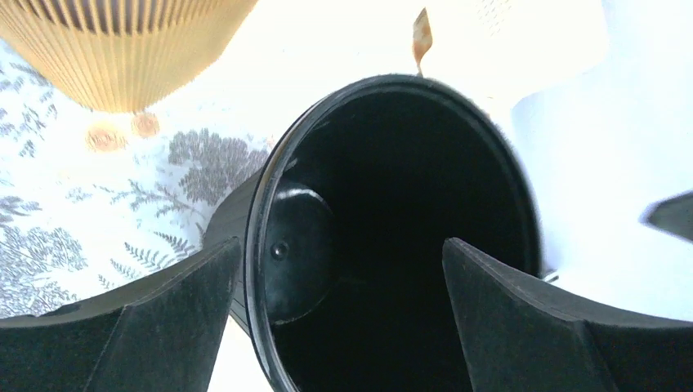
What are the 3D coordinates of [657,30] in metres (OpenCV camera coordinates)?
(0.525, -0.287, 0.591)

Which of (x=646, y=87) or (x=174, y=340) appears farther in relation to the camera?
(x=646, y=87)

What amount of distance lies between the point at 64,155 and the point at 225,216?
0.16m

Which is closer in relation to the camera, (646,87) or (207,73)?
(207,73)

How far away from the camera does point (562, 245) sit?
76.9 centimetres

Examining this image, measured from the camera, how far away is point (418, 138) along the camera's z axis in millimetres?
298

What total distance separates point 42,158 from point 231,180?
0.18 meters

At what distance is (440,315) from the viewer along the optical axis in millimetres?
337

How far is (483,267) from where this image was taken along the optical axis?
107mm

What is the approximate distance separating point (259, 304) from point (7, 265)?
30.7 cm

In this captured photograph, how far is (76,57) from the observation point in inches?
8.93

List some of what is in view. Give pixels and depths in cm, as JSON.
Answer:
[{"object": "container", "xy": [409, 205], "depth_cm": 37.0}]

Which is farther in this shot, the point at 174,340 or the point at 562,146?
the point at 562,146

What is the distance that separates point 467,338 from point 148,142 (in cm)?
38.2

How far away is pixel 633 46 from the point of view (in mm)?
619

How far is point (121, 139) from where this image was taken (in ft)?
1.20

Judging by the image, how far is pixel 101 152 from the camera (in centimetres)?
35.6

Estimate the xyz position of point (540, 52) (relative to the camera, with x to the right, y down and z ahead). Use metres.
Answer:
(0.271, -0.208, 0.491)
